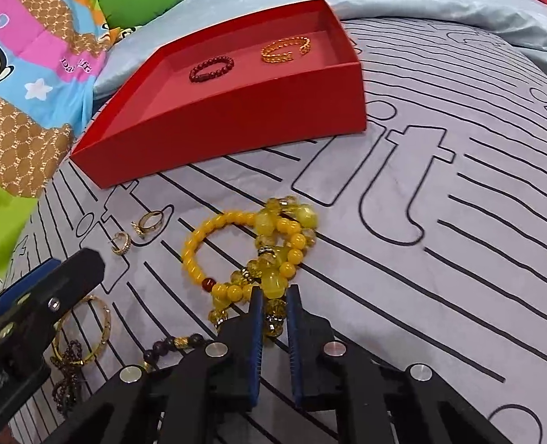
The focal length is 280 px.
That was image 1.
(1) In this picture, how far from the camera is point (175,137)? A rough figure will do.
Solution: 18 cm
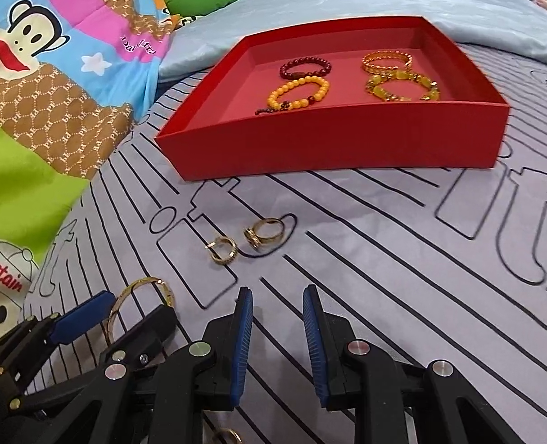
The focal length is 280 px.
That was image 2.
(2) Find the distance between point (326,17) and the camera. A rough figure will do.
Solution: 34 cm
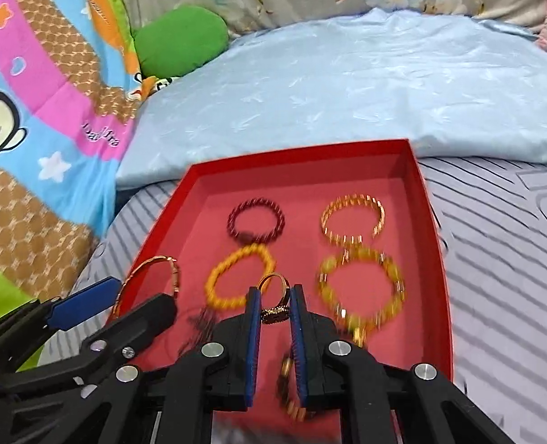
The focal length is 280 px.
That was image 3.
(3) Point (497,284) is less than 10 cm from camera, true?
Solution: no
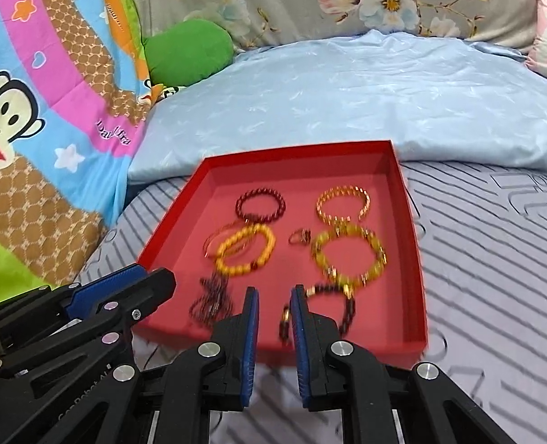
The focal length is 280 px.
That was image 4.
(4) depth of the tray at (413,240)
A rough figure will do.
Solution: 19 cm
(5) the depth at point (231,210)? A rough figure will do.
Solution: 34 cm
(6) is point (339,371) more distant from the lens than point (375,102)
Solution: no
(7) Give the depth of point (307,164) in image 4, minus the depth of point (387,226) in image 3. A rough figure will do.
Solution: 10 cm
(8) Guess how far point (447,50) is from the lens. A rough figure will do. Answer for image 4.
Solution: 62 cm
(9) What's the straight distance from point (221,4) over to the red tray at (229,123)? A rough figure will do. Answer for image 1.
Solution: 50 cm
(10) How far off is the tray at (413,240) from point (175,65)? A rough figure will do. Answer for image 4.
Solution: 94 cm
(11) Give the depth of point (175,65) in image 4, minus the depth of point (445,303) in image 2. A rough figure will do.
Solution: 70 cm
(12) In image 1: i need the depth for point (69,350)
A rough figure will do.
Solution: 14 cm
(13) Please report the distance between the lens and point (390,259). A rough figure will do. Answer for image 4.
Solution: 23 cm
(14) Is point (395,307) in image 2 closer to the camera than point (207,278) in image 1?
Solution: yes
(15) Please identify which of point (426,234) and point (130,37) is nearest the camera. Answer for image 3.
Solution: point (426,234)
